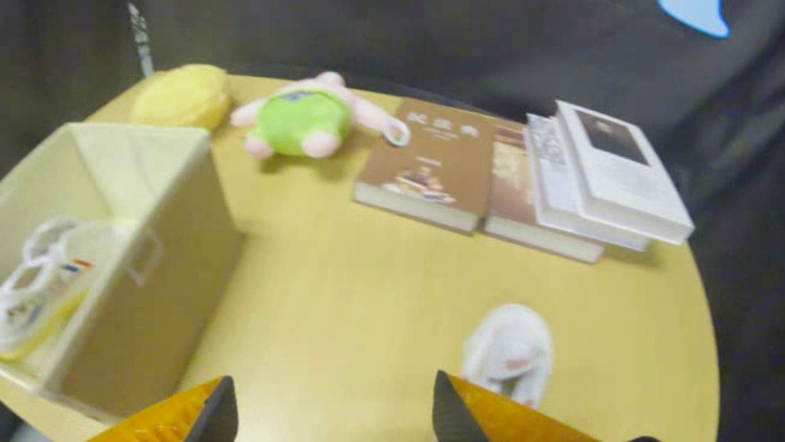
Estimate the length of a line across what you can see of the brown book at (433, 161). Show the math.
Real span ≈ 16.8 cm
Endpoints: (375, 145), (488, 178)
Span in pixels = sqrt((488 - 375)^2 + (178 - 145)^2) = 118 px
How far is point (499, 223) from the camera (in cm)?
47.3
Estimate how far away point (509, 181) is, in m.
0.514
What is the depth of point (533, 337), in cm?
33.1
